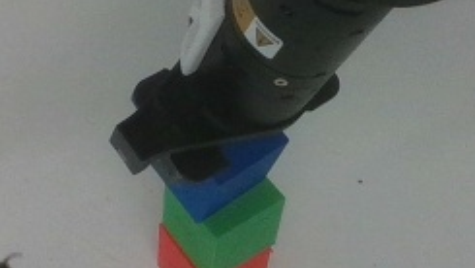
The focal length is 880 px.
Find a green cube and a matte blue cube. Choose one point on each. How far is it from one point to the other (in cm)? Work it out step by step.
Green cube: at (221, 239), depth ≈ 47.9 cm
Matte blue cube: at (253, 154), depth ≈ 44.9 cm
Difference in the image plane ≈ 5.2 cm
Depth difference = 47.9 − 44.9 = 3.0 cm
Straight-line distance = √(difference in the image plane² + depth difference²) = √(5.2² + 3.0²) = 6.0 cm
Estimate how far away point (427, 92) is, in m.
0.69
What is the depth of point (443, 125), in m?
0.67
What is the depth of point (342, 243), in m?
0.60
